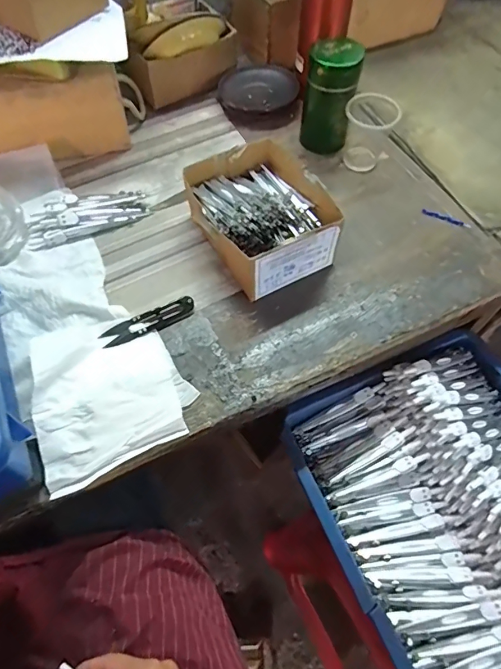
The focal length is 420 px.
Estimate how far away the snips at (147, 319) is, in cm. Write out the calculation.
Endpoints: (99, 338), (193, 300)
Physical size: about 10.7 cm
Apparent size = sqrt((193 - 99)^2 + (338 - 300)^2) = 101 px
Depth = focal length * physical size / apparent size = 420 * 10.7 / 101 = 44.5 cm
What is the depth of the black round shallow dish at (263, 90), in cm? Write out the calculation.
Endpoints: (217, 89), (299, 89)
Physical size: about 12.2 cm
Apparent size = 299 - 217 = 82 px
Depth = focal length * physical size / apparent size = 420 * 12.2 / 82 = 62.5 cm
